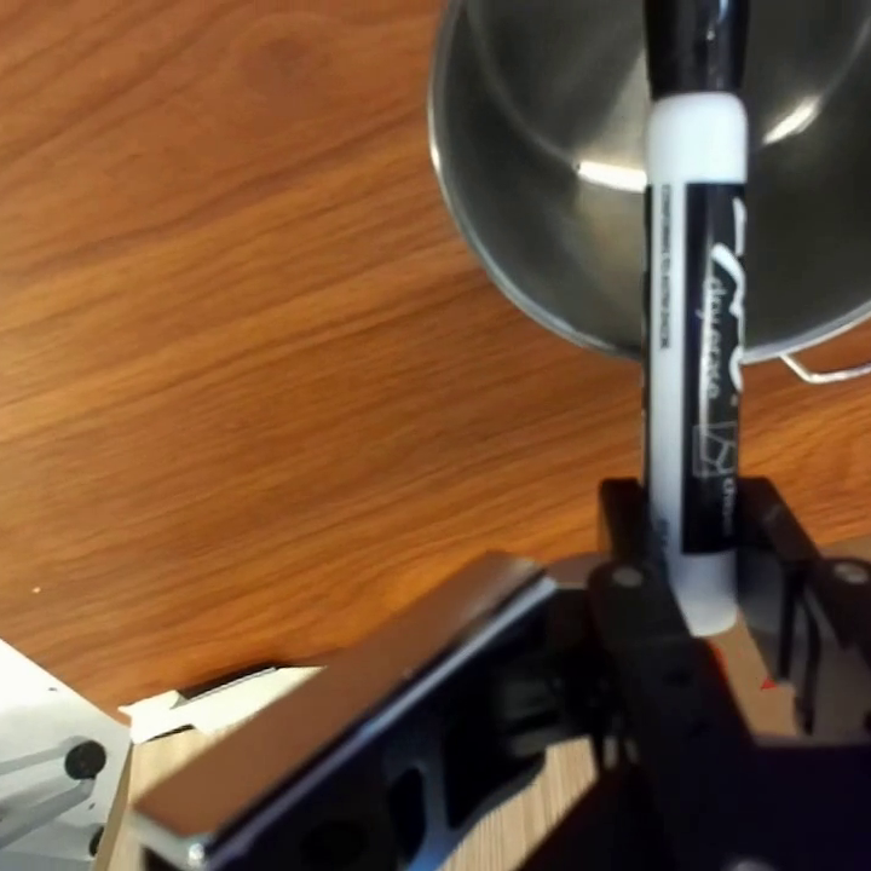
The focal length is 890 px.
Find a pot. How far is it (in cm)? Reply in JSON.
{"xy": [859, 205], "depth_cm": 17.7}
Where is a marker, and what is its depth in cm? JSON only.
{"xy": [694, 315], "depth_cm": 14.9}
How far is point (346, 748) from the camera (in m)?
0.093
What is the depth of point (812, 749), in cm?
9.8
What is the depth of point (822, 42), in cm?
18.6
